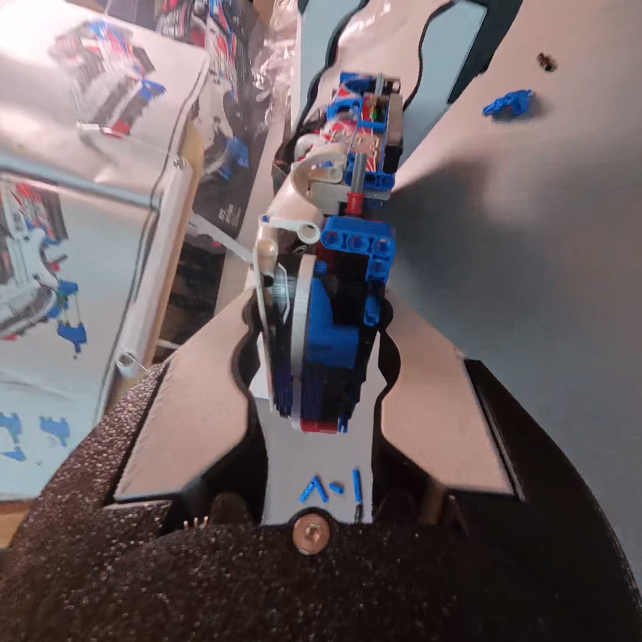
Q1. Not the pixel distance, the real one: how far is point (430, 137) from the bench at (569, 272)? Answer in mm. Number only.
A1. 188

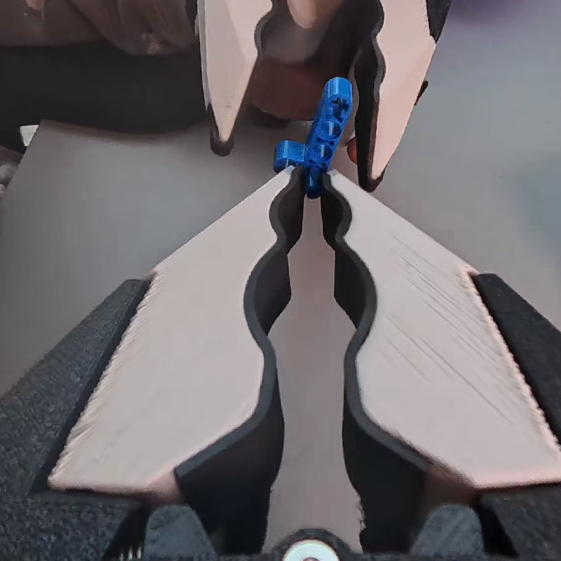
Q2. Not the pixel distance, the real one: how far is the grey table at (509, 71) from point (134, 261)? Answer in mm. Number only.
A2. 252

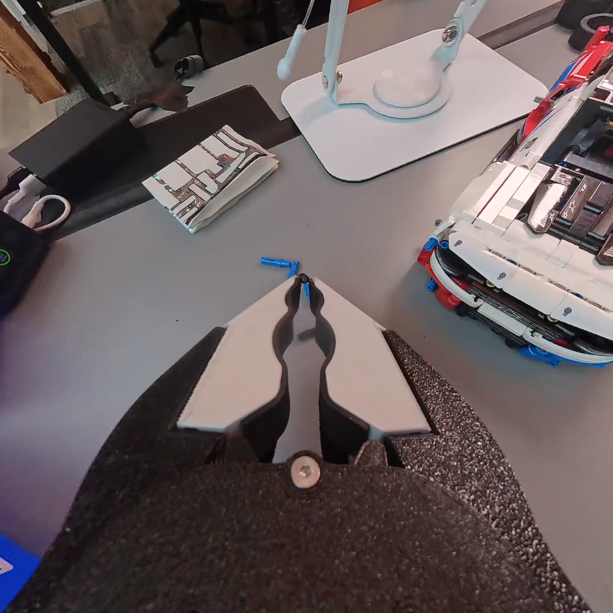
Q3. Not the pixel distance, the real one: how far is the grey table at (166, 315) from the folded sticker sheet at (212, 179)? Answer in mm. Number only.
A3. 128

